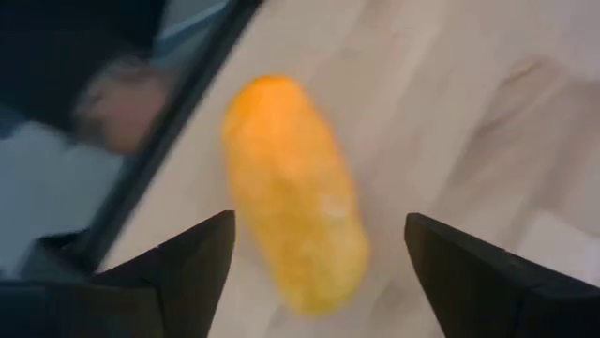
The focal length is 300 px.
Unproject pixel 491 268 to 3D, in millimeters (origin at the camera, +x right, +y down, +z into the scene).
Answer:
(42, 21, 66)

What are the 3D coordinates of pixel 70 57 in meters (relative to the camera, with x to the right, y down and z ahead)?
(-0.149, -0.074, 0.198)

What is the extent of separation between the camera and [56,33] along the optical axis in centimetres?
19.9

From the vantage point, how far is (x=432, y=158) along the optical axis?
6.95 inches

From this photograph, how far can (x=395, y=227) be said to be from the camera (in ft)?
0.57

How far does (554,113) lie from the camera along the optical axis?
0.571ft

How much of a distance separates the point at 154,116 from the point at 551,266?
0.815 ft

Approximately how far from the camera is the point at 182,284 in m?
0.07

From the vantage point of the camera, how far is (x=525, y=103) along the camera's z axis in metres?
0.18

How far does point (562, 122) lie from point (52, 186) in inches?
12.28

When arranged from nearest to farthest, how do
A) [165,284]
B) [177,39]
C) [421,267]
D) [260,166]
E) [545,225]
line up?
1. [165,284]
2. [421,267]
3. [260,166]
4. [545,225]
5. [177,39]

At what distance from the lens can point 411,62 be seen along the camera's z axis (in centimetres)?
18.2

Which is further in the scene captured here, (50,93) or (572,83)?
(50,93)

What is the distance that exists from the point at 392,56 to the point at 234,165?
116mm

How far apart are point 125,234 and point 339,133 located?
0.473 ft

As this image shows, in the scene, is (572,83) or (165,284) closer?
(165,284)

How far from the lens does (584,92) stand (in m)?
0.17

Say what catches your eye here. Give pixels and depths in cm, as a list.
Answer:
- stubby yellow plastic fruit (295, 192): 13.4 cm
